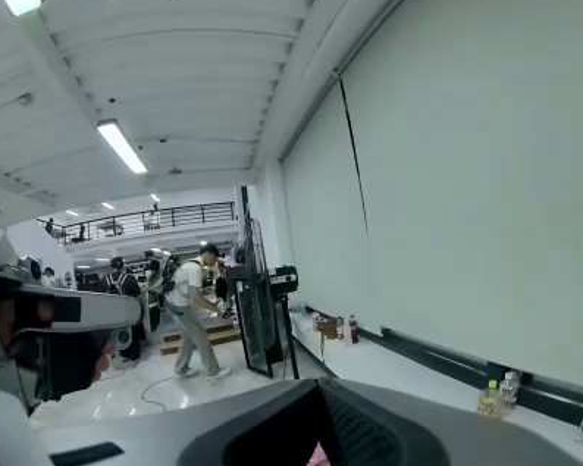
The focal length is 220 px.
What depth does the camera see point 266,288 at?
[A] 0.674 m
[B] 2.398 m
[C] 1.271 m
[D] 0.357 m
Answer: [C] 1.271 m
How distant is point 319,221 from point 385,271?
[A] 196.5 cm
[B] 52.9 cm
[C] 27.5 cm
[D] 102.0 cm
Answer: [D] 102.0 cm
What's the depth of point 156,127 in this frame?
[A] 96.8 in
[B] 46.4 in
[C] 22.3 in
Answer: [A] 96.8 in
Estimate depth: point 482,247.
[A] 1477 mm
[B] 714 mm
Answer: [B] 714 mm
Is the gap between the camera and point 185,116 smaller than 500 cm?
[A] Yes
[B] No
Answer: [A] Yes
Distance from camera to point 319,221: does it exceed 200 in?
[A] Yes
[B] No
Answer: [B] No
